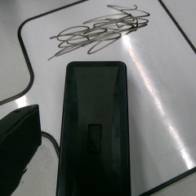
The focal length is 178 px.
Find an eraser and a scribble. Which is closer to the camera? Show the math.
Eraser: pixel (95, 118), depth ≈ 13.0 cm
Scribble: pixel (104, 30), depth ≈ 19.0 cm
Comparison: 13.0 < 19.0
Closer: eraser
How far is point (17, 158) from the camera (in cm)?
6.9
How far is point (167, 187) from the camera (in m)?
0.142
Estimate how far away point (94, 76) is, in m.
0.141
